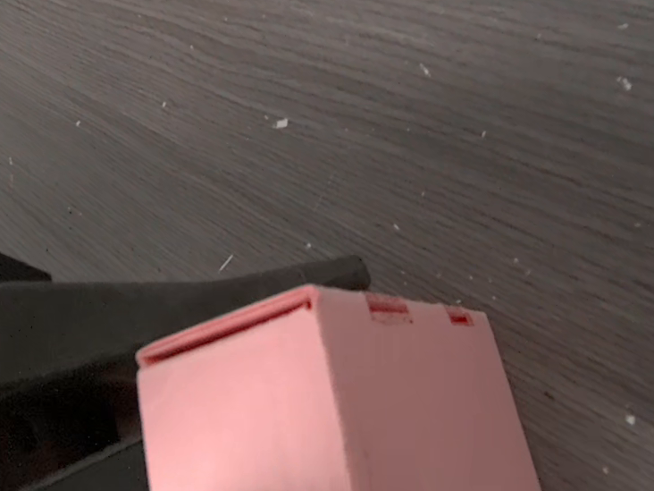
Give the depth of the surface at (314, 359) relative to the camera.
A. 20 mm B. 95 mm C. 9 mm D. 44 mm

B. 95 mm

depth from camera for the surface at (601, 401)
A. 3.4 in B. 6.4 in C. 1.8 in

B. 6.4 in

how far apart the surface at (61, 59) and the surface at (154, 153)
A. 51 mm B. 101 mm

B. 101 mm

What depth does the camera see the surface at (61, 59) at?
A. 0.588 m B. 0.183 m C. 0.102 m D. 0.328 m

D. 0.328 m

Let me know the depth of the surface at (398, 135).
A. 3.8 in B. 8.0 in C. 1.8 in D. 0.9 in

B. 8.0 in

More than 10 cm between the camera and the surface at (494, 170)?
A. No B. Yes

B. Yes

